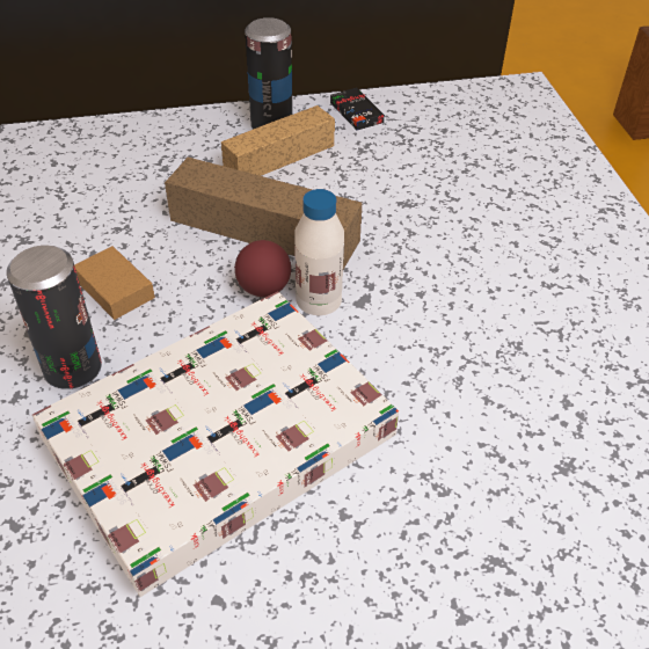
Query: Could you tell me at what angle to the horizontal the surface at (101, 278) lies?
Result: 0°.
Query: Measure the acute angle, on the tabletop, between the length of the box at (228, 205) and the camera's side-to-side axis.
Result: 22°.
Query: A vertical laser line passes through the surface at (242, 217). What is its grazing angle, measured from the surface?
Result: 0°.
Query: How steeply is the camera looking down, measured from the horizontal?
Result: 47°.
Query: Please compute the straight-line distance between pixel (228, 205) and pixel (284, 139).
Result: 6 inches.
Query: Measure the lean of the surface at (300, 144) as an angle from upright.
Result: 0°.
